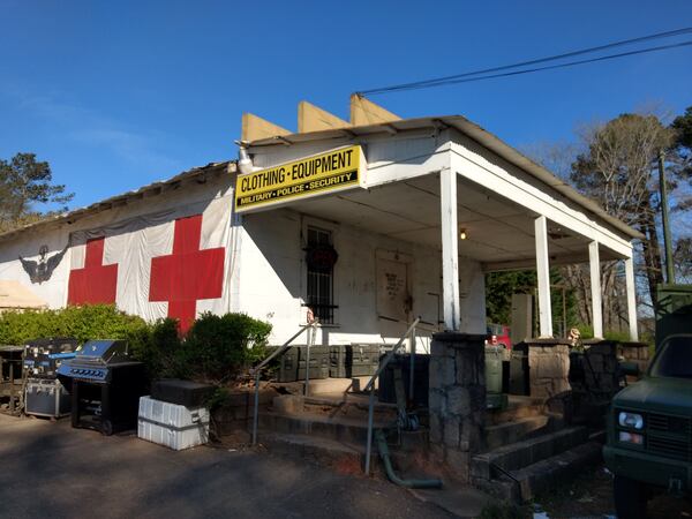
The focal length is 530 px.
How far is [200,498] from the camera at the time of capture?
5.19 meters

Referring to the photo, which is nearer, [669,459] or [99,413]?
[669,459]

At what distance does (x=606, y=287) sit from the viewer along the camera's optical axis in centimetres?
2881

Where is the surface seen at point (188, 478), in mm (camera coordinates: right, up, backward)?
(-1701, -2362, -5750)

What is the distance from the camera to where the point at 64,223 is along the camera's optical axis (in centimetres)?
1359

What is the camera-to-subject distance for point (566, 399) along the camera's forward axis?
7988mm

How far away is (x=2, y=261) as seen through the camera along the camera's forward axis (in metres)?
16.7

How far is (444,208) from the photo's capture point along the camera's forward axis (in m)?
6.90

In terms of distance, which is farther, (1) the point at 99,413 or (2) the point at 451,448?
(1) the point at 99,413

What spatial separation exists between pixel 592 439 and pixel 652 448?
401cm

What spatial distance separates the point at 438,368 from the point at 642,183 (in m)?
26.9

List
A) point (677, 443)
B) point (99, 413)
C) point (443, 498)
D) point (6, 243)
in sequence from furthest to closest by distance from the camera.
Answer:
point (6, 243) → point (99, 413) → point (443, 498) → point (677, 443)

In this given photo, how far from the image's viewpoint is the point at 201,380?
25.3 feet

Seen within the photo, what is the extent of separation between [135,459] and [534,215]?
7.35 metres

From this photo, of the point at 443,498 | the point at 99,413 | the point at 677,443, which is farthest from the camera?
the point at 99,413

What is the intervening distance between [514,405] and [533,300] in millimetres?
5096

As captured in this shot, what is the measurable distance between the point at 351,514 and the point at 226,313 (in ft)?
15.6

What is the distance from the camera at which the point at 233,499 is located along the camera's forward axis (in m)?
5.18

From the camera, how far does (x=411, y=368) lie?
689 centimetres

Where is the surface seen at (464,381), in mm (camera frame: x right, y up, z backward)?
(1301, -1339, -5855)

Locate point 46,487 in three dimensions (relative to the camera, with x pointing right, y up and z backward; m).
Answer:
(-3.01, -2.29, -5.36)

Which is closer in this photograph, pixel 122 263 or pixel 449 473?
pixel 449 473

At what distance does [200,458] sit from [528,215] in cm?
675
